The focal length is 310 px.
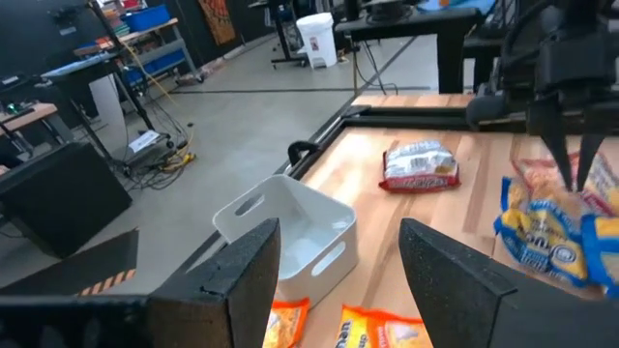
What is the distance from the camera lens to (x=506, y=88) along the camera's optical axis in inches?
21.85

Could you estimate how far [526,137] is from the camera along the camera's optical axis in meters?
0.580

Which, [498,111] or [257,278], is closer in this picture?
[257,278]

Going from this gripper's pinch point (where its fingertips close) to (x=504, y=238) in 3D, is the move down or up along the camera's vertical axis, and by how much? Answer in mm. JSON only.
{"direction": "down", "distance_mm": 53}

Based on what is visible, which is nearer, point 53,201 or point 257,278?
point 257,278

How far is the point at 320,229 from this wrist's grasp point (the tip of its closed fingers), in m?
0.403

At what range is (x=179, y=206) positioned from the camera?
2.403 m

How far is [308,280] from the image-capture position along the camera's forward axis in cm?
37.3

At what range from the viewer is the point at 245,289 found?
68 millimetres

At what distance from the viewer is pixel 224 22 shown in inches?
222.72

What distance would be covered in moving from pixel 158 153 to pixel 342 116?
3.013 metres

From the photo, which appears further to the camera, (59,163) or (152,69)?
(152,69)

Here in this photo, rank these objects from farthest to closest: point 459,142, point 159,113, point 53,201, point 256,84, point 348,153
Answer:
point 256,84 > point 159,113 > point 53,201 > point 348,153 > point 459,142

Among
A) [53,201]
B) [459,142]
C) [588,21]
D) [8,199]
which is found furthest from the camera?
[53,201]

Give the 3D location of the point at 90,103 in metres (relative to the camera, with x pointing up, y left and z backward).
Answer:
(0.787, 2.387, -3.340)

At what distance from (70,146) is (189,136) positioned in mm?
1355

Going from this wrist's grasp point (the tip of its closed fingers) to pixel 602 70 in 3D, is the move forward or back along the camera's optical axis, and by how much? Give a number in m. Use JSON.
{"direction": "forward", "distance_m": 0.161}

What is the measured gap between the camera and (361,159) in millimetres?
655

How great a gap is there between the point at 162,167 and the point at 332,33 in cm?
293.6

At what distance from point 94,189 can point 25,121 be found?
0.640 m

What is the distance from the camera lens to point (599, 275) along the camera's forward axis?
314 mm

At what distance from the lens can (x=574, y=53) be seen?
28.2cm

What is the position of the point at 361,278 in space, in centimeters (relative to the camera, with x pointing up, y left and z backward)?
(-13.6, -6.6, -41.9)

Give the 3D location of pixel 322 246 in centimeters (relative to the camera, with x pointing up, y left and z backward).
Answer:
(-10.6, -1.6, -48.3)

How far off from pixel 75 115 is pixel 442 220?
11.378 feet

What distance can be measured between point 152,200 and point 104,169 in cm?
41.4

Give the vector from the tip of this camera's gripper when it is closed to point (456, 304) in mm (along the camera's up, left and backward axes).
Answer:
(-10, -23, 38)
